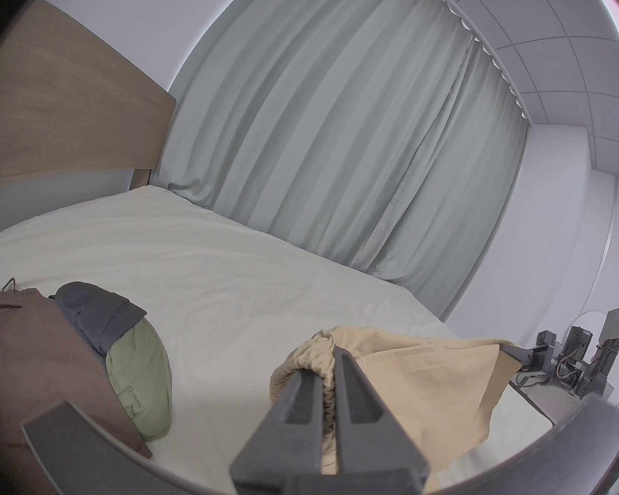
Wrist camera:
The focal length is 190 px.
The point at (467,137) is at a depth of 110.0 cm.
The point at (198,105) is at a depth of 76.2 cm.
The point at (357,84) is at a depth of 90.5 cm.
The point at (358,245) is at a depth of 131.0 cm.
